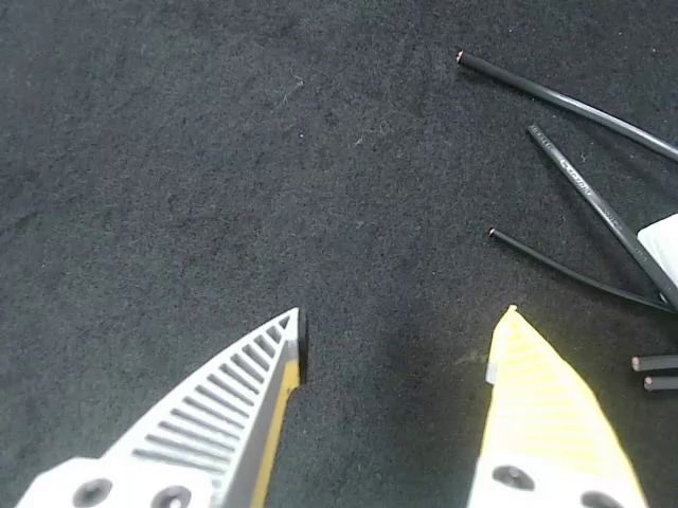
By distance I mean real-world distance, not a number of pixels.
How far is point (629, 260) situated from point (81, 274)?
0.674 feet

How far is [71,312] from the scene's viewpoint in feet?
0.591

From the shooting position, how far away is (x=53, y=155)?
0.195m

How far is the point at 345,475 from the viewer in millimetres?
165

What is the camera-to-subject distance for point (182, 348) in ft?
0.577

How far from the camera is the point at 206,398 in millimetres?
94

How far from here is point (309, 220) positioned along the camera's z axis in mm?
186

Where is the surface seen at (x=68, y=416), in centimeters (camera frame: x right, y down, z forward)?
(-9.2, 6.0, 17.2)

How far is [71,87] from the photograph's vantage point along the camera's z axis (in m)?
0.201

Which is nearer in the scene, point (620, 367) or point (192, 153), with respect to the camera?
point (620, 367)

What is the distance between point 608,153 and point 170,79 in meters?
0.179

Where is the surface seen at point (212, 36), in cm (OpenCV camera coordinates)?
(-4.9, -9.0, 20.4)

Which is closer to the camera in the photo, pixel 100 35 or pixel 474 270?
pixel 474 270

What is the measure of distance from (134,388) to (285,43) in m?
0.149

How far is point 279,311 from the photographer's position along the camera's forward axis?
0.178 metres

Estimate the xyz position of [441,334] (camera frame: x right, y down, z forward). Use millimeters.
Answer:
(41, 31, 174)

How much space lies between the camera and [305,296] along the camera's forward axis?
0.179 m

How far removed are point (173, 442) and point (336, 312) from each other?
9.8 centimetres

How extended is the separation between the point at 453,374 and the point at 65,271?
14.9 centimetres

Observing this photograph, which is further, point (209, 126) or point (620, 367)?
point (209, 126)

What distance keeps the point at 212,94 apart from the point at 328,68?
4.9 cm
